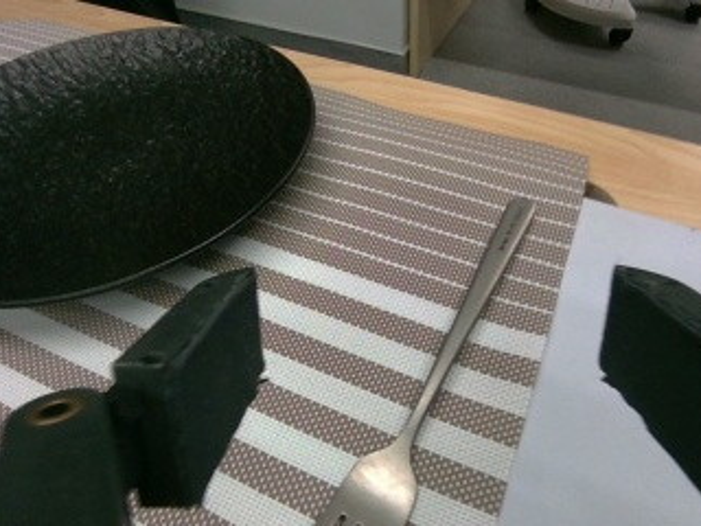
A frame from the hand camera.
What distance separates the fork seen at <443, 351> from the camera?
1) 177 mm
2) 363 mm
1
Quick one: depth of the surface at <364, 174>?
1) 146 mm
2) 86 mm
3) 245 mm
3
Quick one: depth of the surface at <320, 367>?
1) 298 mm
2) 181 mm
2
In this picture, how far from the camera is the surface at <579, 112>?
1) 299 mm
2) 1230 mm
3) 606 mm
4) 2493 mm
2
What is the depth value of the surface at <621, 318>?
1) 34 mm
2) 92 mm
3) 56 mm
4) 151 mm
2
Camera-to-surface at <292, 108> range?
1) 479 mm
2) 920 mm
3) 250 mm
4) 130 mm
3
